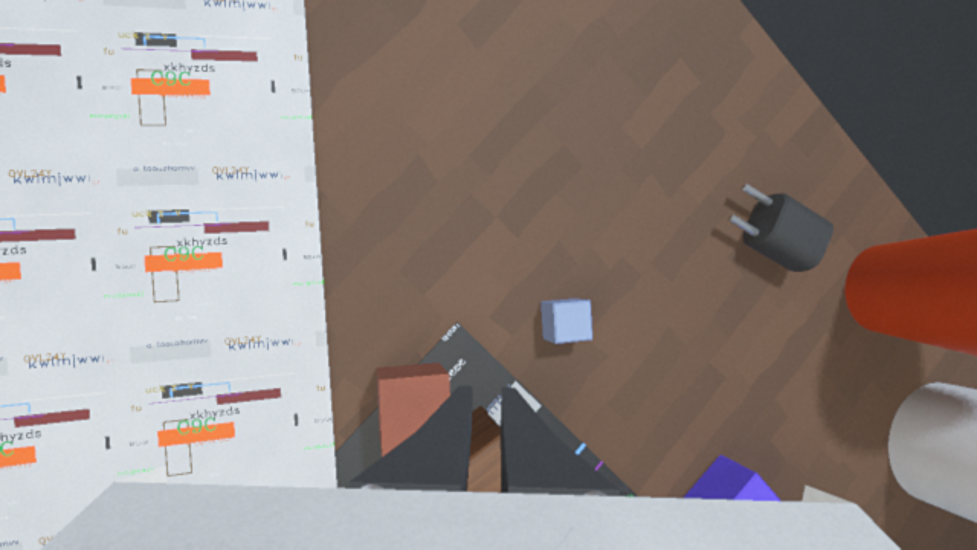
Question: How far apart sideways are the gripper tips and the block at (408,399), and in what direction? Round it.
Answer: left: 4 cm

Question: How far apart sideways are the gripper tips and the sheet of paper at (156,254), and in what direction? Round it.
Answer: left: 15 cm

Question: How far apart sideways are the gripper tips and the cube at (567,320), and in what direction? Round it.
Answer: right: 4 cm

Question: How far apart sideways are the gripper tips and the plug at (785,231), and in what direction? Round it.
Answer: right: 16 cm

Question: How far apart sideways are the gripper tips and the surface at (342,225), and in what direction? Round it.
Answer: left: 7 cm

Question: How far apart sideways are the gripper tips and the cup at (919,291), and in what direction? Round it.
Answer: right: 22 cm

